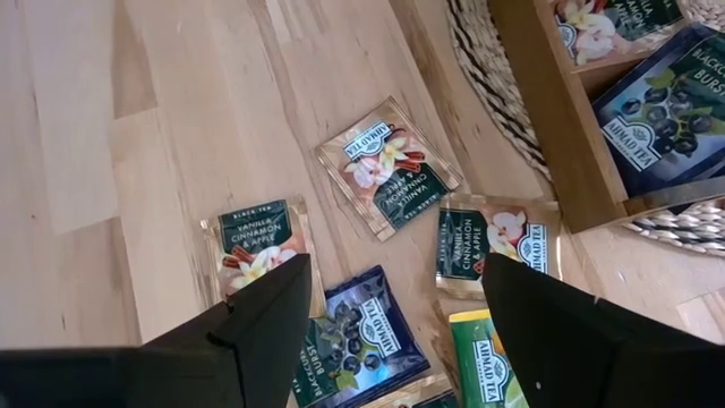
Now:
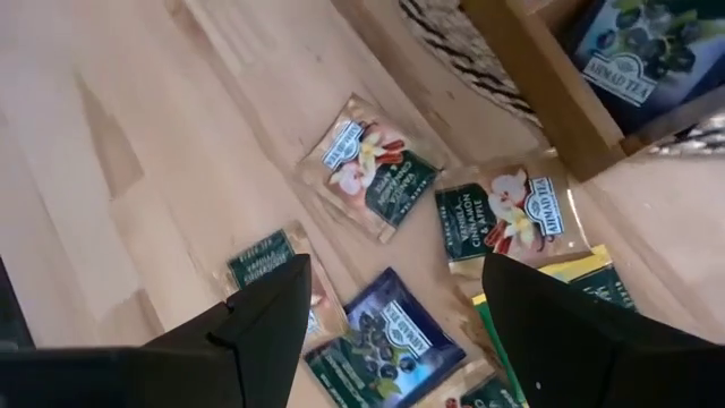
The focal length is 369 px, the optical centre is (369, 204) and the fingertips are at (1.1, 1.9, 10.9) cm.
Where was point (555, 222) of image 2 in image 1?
[541, 267]
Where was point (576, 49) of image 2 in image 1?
[602, 106]
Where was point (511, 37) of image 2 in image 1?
[549, 91]
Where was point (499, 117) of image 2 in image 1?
[514, 161]
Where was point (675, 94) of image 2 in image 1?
[672, 171]
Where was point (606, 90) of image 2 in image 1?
[618, 149]
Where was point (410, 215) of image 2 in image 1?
[412, 223]
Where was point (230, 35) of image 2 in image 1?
[287, 7]
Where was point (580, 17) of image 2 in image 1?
[614, 84]
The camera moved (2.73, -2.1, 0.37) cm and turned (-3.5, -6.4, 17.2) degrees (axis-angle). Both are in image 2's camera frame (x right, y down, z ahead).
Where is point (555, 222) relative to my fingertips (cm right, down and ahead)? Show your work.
Match in image 1: (541, 267)
Lens distortion: small
With the camera's turn undone = (541, 267) rotated by (3.5, 6.4, -17.2) degrees = (601, 185)
Shift in x = 601 - 555 = 46 px
Pixels from centre = 601 - 369 = 232 px
Depth = (focal length * move right - pixels from centre * move ahead) / shift = (369 * 2.73 - 232 * 0.37) / 46 = (1007.37 - 85.84) / 46 = 921.53 / 46 = 20.0 cm
Right of the camera = (x - centre x) * depth / focal length = (555 - 369) * 20.0 / 369 = 10.1 cm
Down from the camera = (y - centre y) * depth / focal length = (222 - 204) * 20.0 / 369 = 1.0 cm
From the fingertips = (right, down, depth) - fingertips = (10.1, 1.0, 20.0) - (1.1, 1.9, 10.9) = (9.0, -0.9, 9.1) cm
Would the fingertips close on that exact spot? no
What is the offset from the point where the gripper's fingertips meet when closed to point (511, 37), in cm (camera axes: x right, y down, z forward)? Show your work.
Match in image 1: (549, 91)
Lens distortion: small
With the camera's turn undone = (549, 91) rotated by (3.5, 6.4, -17.2) degrees = (558, -1)
Shift in x = 558 - 511 = 47 px
Pixels from centre = 558 - 369 = 189 px
Depth = (focal length * move right - pixels from centre * move ahead) / shift = (369 * 2.73 - 189 * 0.37) / 47 = (1007.37 - 69.93) / 47 = 937.44 / 47 = 19.9 cm
Right of the camera = (x - centre x) * depth / focal length = (511 - 369) * 19.9 / 369 = 7.7 cm
Down from the camera = (y - centre y) * depth / focal length = (37 - 204) * 19.9 / 369 = -9.0 cm
From the fingertips = (right, down, depth) - fingertips = (7.7, -9.0, 19.9) - (1.1, 1.9, 10.9) = (6.6, -10.9, 9.0) cm
Would the fingertips close on that exact spot? no
